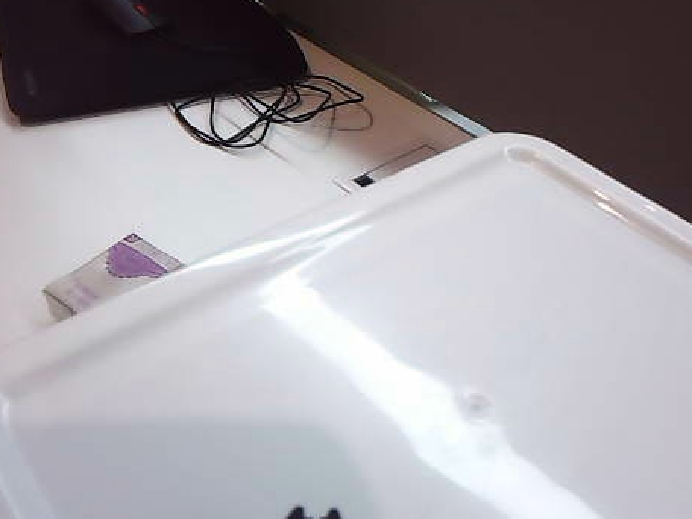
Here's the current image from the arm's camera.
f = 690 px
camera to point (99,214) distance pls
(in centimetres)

54.9 cm

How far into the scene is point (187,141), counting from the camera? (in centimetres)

62.7 cm

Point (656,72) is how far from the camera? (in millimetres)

473 mm

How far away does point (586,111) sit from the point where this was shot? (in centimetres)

53.2 cm

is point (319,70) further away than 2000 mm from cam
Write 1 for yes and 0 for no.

0

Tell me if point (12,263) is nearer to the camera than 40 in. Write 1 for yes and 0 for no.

1

